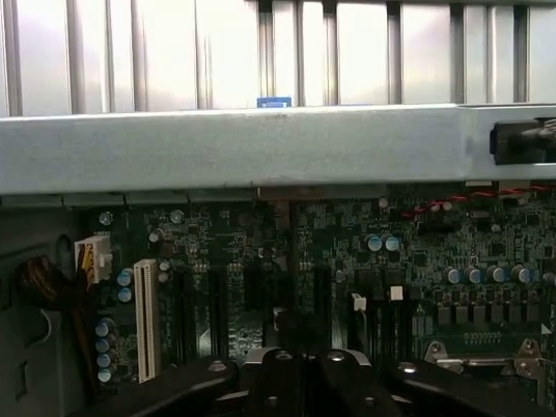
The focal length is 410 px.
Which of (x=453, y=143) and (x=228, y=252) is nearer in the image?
(x=453, y=143)

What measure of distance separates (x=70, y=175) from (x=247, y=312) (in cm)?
17.1

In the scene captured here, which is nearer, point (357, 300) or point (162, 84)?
point (357, 300)

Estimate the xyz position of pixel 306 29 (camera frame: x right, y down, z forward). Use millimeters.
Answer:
(18, -111, 250)

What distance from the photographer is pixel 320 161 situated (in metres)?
0.087

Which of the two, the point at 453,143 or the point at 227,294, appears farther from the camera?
the point at 227,294

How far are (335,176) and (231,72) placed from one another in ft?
0.604

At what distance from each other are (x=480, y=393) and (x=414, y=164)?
0.172ft

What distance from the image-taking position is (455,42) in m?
0.252

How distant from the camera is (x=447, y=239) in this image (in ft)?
0.792

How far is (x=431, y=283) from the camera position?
0.796 ft

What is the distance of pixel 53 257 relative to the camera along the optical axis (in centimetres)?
21.1

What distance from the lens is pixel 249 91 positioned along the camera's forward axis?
25.1cm

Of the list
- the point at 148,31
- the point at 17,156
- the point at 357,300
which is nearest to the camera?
the point at 17,156

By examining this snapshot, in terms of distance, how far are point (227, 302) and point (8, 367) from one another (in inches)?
4.37

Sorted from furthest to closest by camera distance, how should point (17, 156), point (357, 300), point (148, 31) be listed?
point (148, 31) > point (357, 300) > point (17, 156)

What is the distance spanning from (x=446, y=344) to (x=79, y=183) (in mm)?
230

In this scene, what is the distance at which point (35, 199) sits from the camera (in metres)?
0.126

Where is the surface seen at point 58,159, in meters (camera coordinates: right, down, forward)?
(-0.047, -0.011, 0.086)

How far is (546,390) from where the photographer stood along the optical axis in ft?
0.814

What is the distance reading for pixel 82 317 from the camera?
22.5 cm

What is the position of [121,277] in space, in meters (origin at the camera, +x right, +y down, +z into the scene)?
(-0.090, 0.040, 0.233)

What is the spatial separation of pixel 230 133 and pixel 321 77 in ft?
0.593
